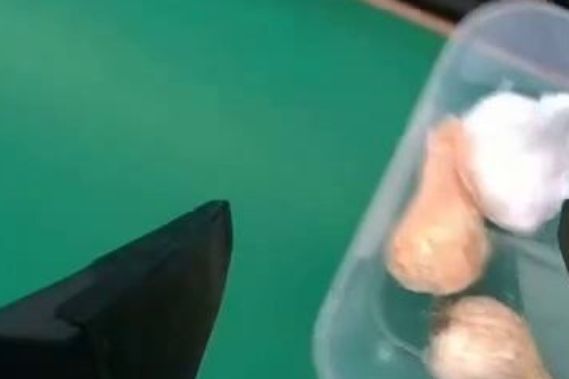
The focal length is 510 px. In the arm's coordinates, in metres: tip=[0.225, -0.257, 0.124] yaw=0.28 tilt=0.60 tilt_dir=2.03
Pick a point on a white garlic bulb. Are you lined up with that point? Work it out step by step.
White garlic bulb: pixel (525, 136)
Where the gripper would land if lowered straight down: (396, 241)
Error right in the image: about 0.047 m
Error up in the image: about 0.037 m
Image right, in the arm's axes = (cos(yaw), sin(yaw)) = (cos(0.28), sin(0.28)) = (0.961, 0.276)
Image up, in the arm's axes = (-sin(yaw), cos(yaw)) = (-0.276, 0.961)
Move = error right * image right + error up * image up = 0.047 * (0.961, 0.276) + 0.037 * (-0.276, 0.961) = (0.035, 0.049) m
Goal = tip + move = (0.225, -0.257) + (0.035, 0.049) = (0.260, -0.208) m
Length of the move = sqrt(0.035^2 + 0.049^2) = 0.060 m
Lined up (within 0.02 m)? 0.060 >= 0.02, so no
